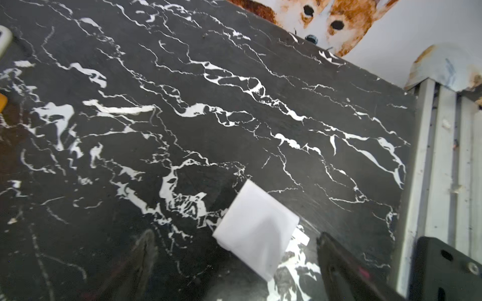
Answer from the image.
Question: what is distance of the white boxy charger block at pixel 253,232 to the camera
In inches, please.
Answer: 4.9 inches

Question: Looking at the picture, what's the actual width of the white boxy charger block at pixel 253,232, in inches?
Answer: 1.9 inches

